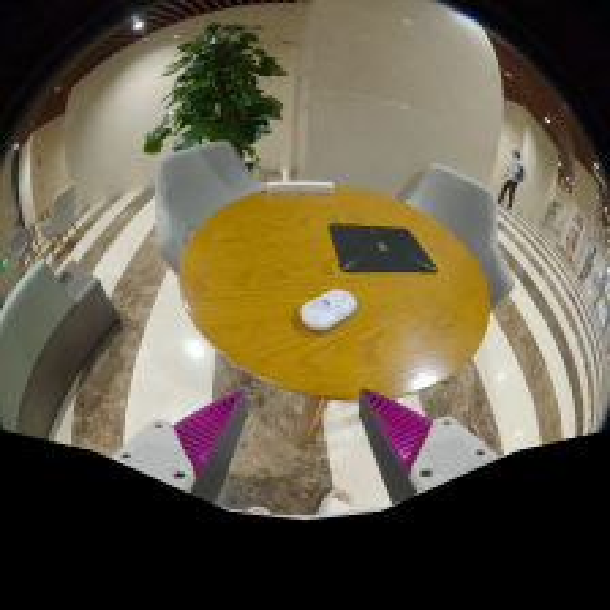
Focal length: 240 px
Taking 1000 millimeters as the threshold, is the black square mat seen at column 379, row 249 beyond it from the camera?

No

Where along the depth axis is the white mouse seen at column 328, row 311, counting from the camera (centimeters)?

39.0 centimeters

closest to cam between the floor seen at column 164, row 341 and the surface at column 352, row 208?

The surface at column 352, row 208

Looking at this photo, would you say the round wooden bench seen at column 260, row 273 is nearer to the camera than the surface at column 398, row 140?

Yes

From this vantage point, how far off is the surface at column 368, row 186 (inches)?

48.8 inches

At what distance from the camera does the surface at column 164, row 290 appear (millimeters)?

1466 millimeters

